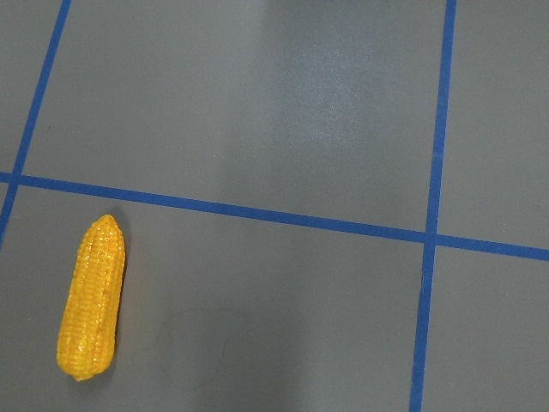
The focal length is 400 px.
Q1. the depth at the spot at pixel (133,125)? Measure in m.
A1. Around 0.395 meters.

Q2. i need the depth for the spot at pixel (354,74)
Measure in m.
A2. Around 0.394 meters.

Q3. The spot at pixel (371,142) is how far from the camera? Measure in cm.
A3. Around 38.2 centimeters.

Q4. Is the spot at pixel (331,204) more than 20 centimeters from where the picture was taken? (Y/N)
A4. Y.

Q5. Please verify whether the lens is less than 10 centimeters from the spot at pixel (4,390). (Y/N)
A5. N.

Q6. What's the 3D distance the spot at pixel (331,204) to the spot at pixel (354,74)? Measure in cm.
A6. Around 13.4 centimeters.

